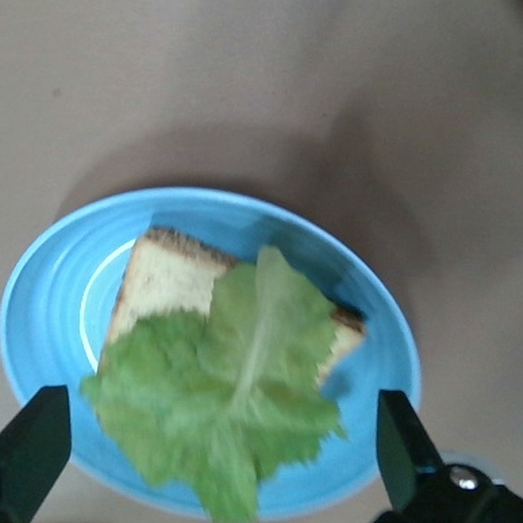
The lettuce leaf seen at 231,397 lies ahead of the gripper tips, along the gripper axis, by 2.3 centimeters.
